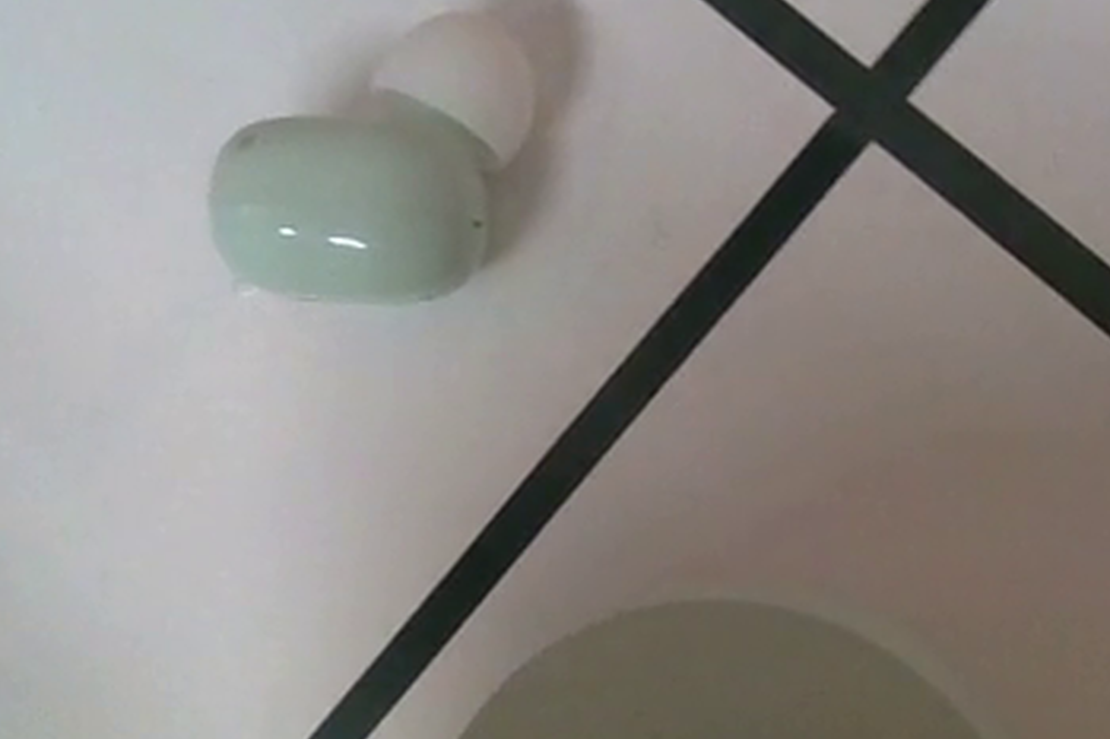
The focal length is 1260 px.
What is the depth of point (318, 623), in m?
0.107
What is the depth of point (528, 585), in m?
0.103
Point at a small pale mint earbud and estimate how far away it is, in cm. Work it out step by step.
Position in the image: (359, 210)
Opposite edges: (237, 274), (532, 101)
Span in pixels = √((532 − 237)² + (274 − 101)²) = 342 px
Physical span ≈ 2.8 cm
Depth = focal length × physical span / span in pixels = 1260 × 2.8 / 342 = 10.3 cm
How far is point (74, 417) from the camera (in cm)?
11.2
